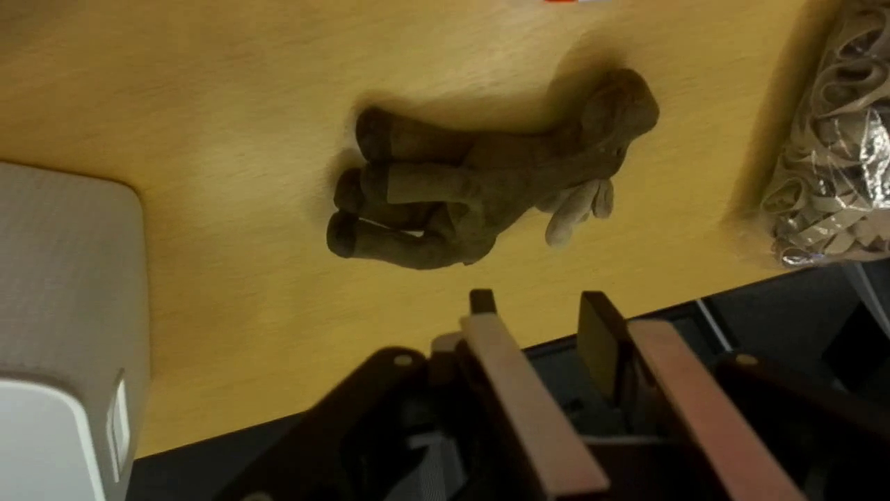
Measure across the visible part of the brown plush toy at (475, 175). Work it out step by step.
True size ≈ 20.1 cm
Endpoints: (334, 198), (626, 152)
Size in the image = √((626 − 334)² + (198 − 152)²) = 296 px
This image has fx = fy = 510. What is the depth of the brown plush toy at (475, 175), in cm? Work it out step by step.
Distance = focal length × true size ÷ size in the image = 510 × 20.1 ÷ 296 = 34.6 cm
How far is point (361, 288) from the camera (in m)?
0.459
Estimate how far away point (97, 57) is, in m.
0.281
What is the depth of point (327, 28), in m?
0.287
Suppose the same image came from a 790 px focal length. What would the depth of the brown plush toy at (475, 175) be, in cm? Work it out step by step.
Distance = focal length × true size ÷ size in the image = 790 × 20.1 ÷ 296 = 53.6 cm
